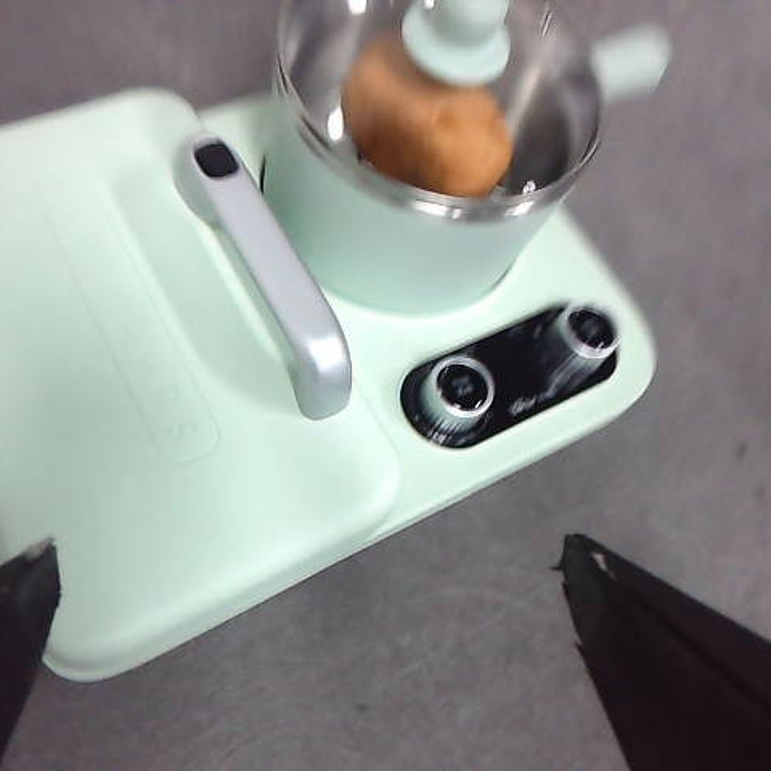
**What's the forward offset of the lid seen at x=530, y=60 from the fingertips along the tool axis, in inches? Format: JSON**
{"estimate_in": 12.6}

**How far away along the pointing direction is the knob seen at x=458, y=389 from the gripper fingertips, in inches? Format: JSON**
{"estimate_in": 8.9}

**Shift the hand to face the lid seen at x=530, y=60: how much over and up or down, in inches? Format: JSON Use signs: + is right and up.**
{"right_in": 4.5, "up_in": 3.8}

